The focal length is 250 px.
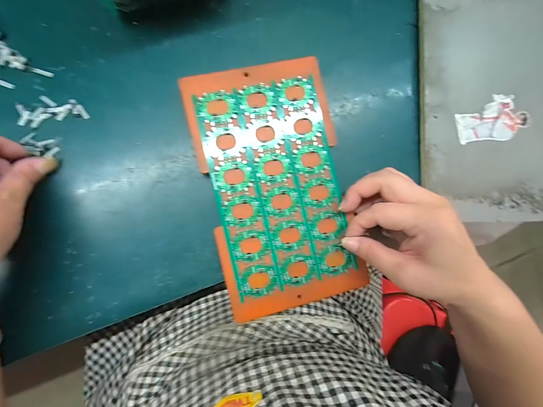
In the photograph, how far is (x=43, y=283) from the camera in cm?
23.3

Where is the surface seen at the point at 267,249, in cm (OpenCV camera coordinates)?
(-0.4, 4.4, 24.5)

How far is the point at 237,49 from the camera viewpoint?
26.9cm

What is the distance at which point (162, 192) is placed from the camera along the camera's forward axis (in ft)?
0.820

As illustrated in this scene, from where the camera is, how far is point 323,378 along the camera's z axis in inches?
7.83

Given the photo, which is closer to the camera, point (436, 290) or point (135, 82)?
point (436, 290)

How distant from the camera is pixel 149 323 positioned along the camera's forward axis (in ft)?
1.002

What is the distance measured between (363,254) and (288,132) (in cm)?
13.5

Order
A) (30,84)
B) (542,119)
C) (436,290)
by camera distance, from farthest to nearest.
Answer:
(542,119) > (30,84) > (436,290)

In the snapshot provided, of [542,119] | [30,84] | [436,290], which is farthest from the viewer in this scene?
[542,119]

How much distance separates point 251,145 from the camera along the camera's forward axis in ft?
0.805

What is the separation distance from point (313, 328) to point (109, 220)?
0.809ft

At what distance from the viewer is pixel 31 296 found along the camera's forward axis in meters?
0.231

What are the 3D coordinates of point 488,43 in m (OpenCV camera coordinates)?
(0.243, -0.179, 0.285)

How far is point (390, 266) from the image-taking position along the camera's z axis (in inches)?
8.22

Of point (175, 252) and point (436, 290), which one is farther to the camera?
point (175, 252)

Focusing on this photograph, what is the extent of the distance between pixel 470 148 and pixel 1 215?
43.5 cm

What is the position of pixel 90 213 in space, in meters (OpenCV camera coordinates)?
(-0.170, 0.010, 0.240)

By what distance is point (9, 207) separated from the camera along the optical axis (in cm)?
19.6

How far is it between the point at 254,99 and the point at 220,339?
0.815 ft

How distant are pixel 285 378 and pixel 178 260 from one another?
0.461ft

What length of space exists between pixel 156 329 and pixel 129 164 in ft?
0.650

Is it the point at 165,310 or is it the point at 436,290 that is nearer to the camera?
the point at 436,290
